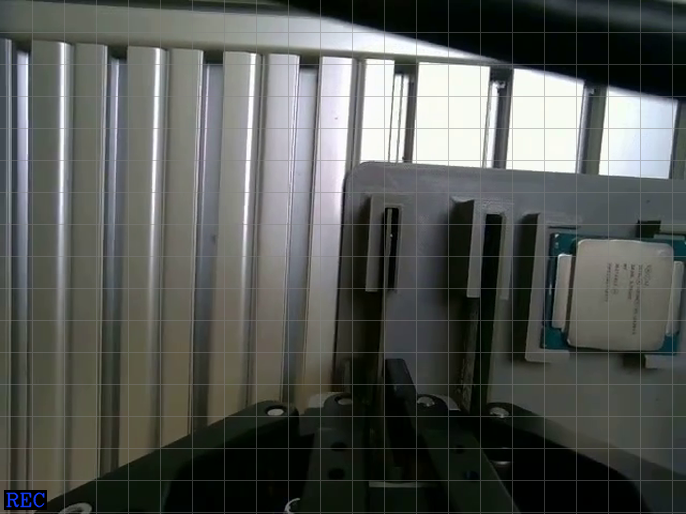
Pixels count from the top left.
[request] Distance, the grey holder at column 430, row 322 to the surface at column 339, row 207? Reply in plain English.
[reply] I get 6.2cm.
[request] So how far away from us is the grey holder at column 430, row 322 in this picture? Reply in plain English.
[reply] The depth is 17.6cm.
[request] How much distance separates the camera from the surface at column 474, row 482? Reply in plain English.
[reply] 7.5cm from the camera.
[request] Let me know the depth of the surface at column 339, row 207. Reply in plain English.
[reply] It's about 17.9cm away.
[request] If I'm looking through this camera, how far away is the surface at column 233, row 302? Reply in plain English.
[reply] The depth is 18.3cm.
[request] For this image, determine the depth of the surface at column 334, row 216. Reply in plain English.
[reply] Looks like 17.9cm.
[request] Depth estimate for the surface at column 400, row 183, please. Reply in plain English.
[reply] The surface at column 400, row 183 sits about 17.3cm away.
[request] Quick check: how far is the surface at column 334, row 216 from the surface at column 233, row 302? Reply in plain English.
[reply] They're about 5.8cm apart.
